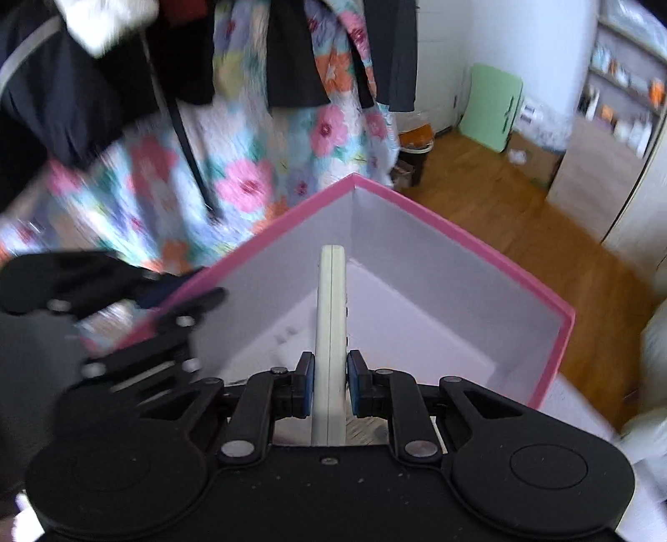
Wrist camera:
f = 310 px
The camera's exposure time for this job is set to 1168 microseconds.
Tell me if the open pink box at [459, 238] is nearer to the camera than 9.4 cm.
no

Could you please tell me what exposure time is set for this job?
The exposure time is set to 1168 microseconds.

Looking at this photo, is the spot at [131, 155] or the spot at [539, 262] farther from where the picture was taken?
spot at [539, 262]

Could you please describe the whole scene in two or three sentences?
A black gripper holds a narrow, pale object upright above an open white box with pink edges. Behind it hang dark garments and a brightly coloured fabric. Further back there is a wooden floor, a light green board-like item and shelves holding various small items.

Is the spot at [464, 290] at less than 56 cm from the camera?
yes

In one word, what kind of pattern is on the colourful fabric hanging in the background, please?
Floral

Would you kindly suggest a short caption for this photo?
Gripper holding a pale object over an open box

